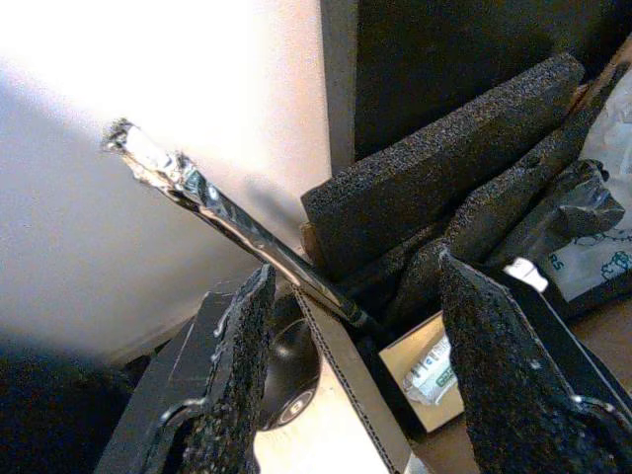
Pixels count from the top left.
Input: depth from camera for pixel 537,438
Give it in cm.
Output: 6.4
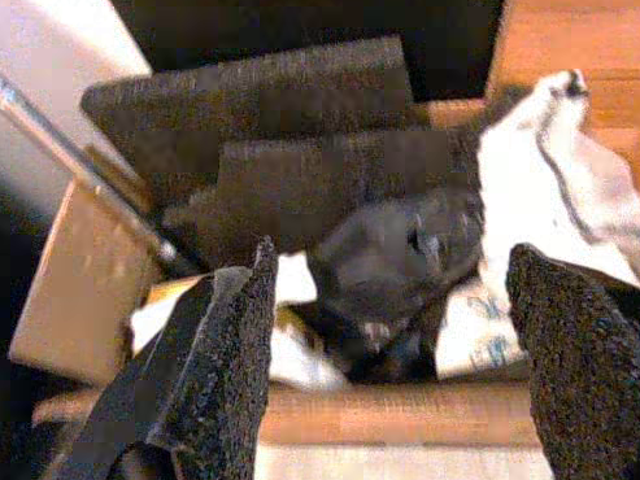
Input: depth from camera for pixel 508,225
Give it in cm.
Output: 32.5
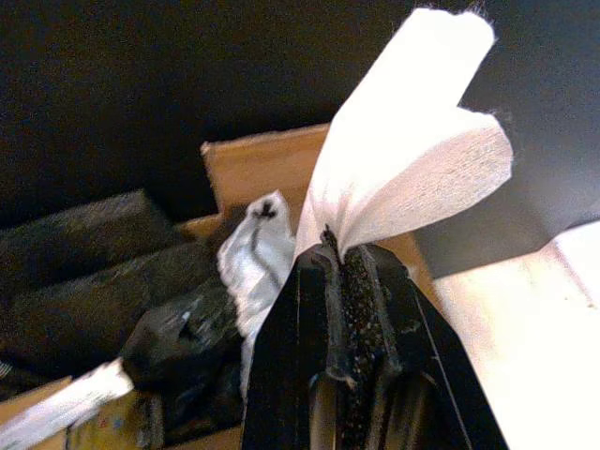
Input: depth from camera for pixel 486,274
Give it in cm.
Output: 74.6
